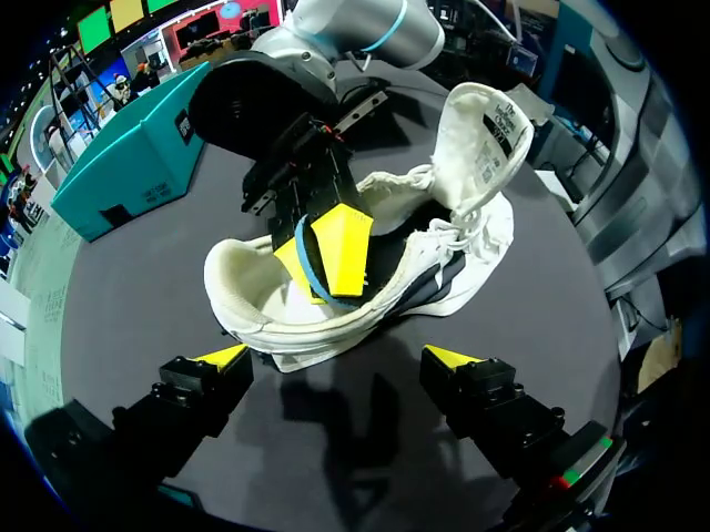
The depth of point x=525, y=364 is 7 in.
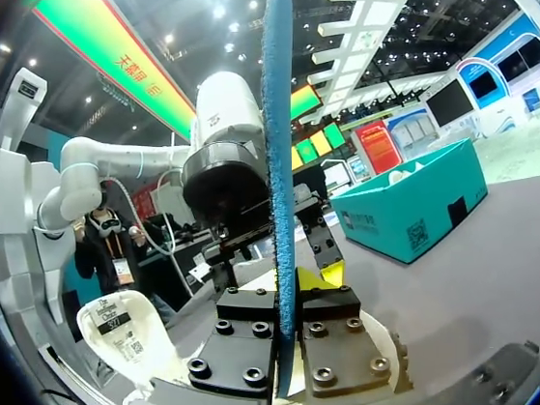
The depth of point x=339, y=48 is 217 in.
